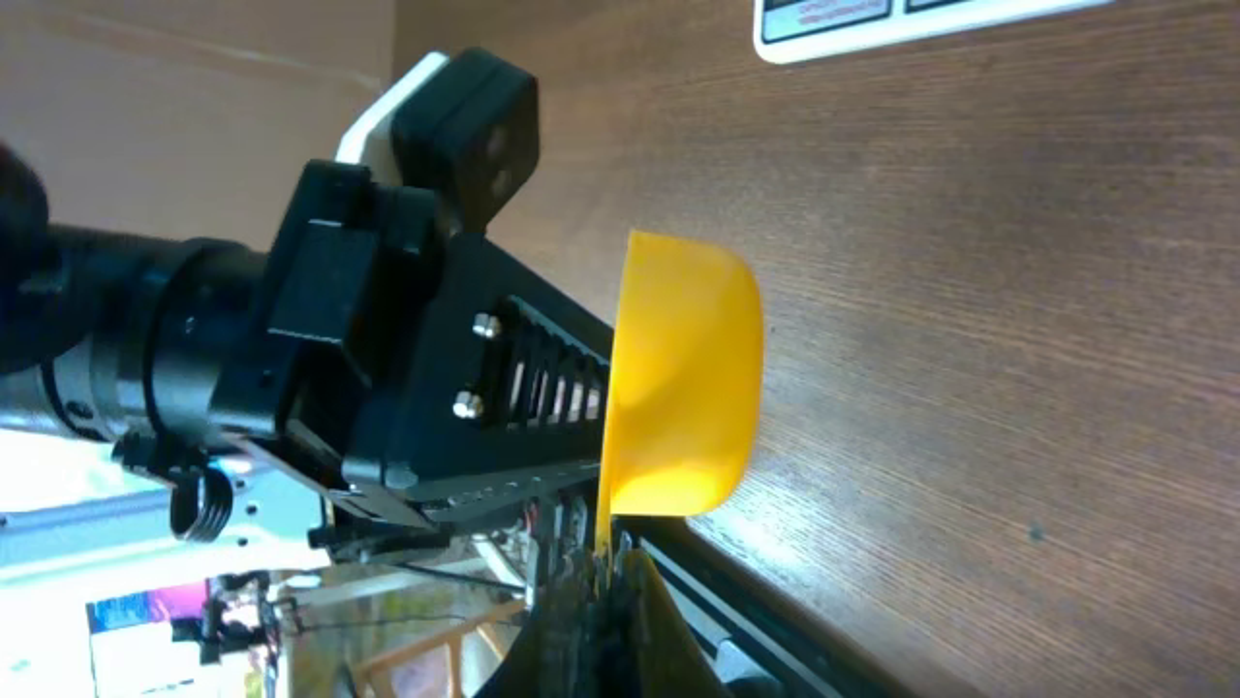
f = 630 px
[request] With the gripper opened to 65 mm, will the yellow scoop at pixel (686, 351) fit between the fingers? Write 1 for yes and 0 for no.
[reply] 1
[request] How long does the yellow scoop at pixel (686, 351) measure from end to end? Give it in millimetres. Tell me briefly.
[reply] The longest side of the yellow scoop at pixel (686, 351) is approximately 53 mm.
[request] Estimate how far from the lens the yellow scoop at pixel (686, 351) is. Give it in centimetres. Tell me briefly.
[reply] The distance from the camera to the yellow scoop at pixel (686, 351) is 11.5 cm.
